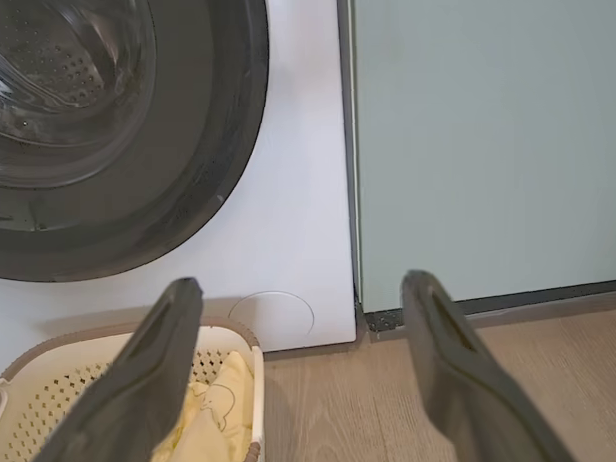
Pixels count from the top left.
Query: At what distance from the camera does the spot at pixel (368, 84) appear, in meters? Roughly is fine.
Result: 0.46
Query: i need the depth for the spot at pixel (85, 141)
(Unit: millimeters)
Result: 489
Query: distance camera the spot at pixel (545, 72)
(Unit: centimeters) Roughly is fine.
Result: 47
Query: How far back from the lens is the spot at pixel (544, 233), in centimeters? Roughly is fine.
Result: 60
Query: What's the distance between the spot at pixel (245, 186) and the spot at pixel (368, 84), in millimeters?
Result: 163
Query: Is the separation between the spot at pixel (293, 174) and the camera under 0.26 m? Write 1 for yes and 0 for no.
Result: 0
